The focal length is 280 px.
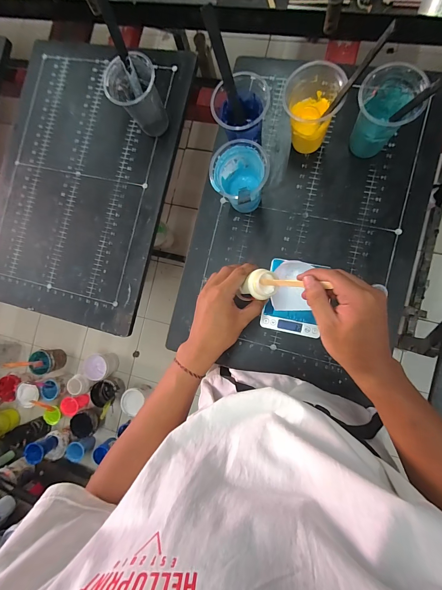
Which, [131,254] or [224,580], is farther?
[131,254]

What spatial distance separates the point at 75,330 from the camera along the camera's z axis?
4.837ft

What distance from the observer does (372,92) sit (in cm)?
42.4

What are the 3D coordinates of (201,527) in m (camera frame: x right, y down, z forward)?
(-0.014, 0.169, 0.202)

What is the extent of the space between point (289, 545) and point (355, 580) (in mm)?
42

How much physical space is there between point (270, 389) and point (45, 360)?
1416 millimetres

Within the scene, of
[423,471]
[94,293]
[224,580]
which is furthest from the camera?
[94,293]

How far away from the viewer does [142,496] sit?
25.3 cm

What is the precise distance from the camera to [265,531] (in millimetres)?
200

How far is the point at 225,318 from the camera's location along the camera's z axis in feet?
1.224

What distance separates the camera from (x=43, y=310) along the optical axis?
0.594 m

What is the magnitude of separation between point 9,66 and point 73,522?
91.3 centimetres

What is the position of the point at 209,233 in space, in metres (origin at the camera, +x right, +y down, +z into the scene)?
(-0.022, -0.119, 0.539)

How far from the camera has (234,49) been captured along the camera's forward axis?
1.252 m

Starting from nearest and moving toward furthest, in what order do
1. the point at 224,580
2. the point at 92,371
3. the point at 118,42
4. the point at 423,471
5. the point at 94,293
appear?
1. the point at 224,580
2. the point at 423,471
3. the point at 118,42
4. the point at 94,293
5. the point at 92,371

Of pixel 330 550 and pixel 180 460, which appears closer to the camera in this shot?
pixel 330 550

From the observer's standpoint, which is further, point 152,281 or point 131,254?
point 152,281

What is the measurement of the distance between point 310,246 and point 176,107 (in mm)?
387

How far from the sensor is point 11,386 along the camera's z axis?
4.664ft

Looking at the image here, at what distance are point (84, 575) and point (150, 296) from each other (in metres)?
1.254

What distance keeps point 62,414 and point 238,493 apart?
1412mm

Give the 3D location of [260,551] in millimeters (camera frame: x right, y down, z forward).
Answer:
(27, 174, 188)

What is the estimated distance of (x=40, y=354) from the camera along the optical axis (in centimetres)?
139.0
